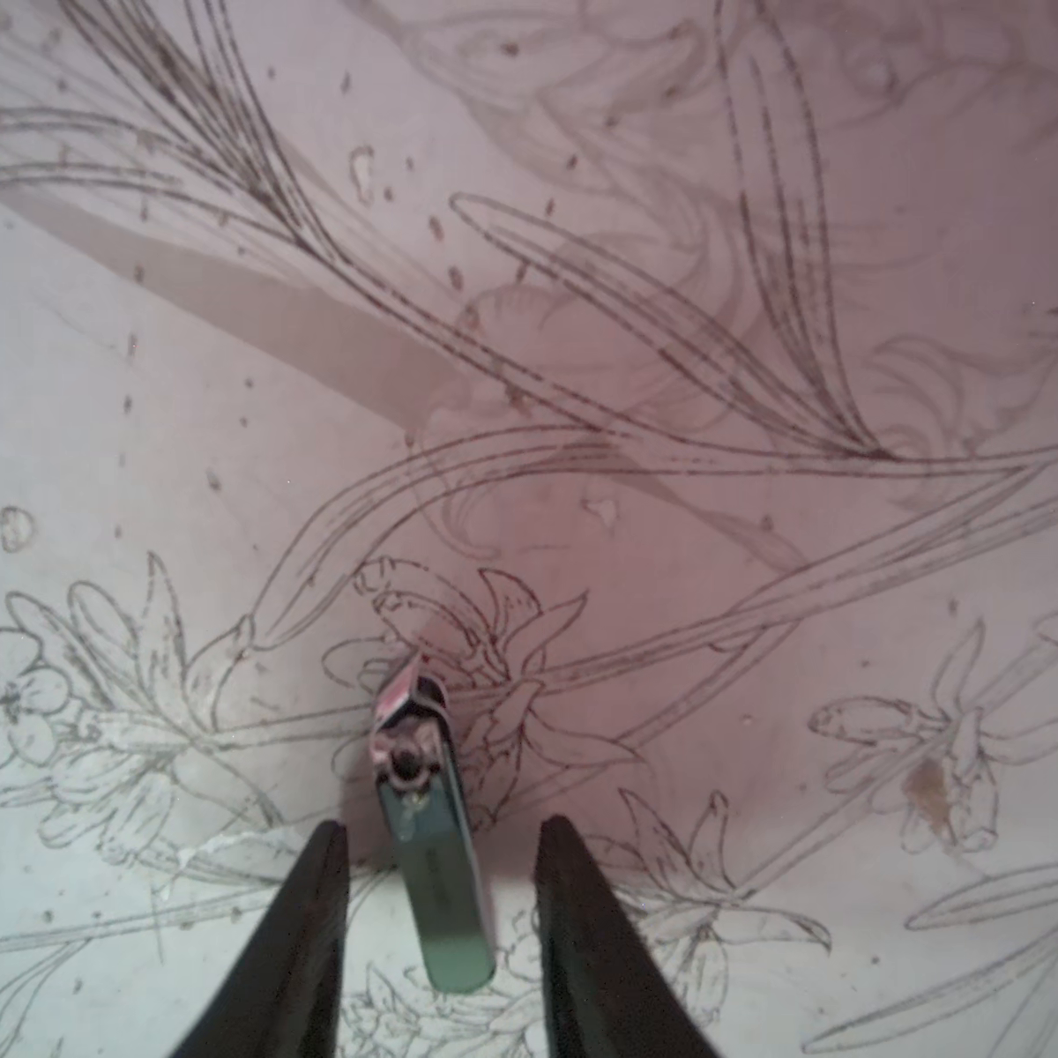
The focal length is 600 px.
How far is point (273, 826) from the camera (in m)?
0.099
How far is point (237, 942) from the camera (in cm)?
10.4
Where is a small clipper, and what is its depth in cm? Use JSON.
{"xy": [435, 861], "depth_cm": 9.0}
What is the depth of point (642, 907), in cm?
10.3
